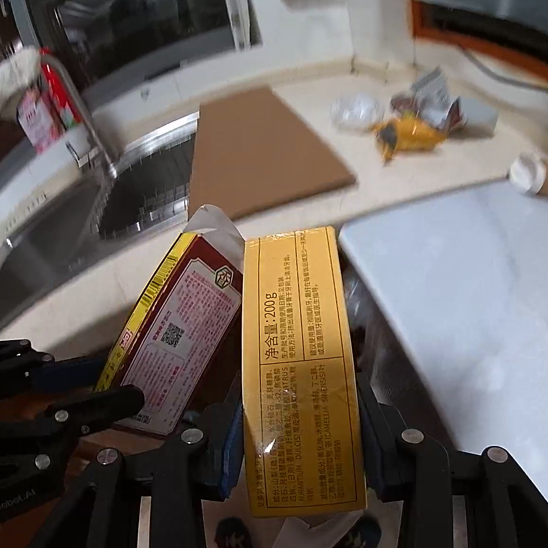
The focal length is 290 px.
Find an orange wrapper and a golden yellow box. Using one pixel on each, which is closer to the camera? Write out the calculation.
Orange wrapper: at (407, 134), depth ~ 26.0 cm
Golden yellow box: at (300, 364), depth ~ 9.7 cm
Comparison: 9.7 < 26.0
Closer: golden yellow box
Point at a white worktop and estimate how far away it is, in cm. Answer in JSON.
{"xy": [525, 317], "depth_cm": 15.9}
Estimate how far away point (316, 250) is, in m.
0.115
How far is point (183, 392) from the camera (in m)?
0.158
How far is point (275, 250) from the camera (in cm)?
11.7
